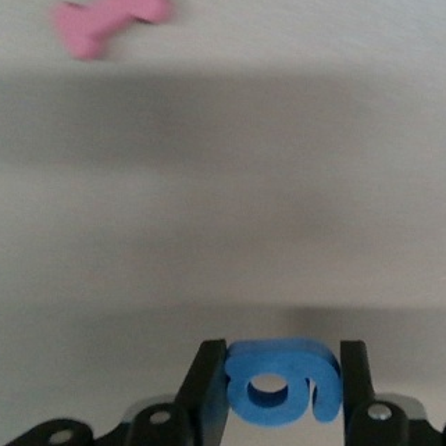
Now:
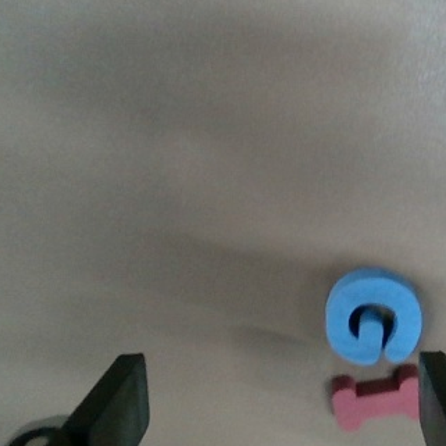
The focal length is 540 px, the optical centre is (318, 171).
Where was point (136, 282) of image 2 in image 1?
out of view
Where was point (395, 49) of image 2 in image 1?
out of view
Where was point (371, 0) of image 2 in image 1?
out of view
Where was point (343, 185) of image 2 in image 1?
out of view
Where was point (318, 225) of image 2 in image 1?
out of view
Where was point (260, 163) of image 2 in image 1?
out of view
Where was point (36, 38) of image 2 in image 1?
out of view
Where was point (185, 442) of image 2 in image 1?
out of view
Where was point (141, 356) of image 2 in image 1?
on the gripper
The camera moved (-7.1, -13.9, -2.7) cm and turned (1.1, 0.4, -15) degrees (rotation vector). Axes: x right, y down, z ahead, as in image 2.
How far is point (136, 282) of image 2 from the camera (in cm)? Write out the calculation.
In image 1: out of view, so can't triangulate
Depth ~ 18.5 cm
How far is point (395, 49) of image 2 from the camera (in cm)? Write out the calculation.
In image 1: out of view, so can't triangulate
Depth ~ 16.5 cm
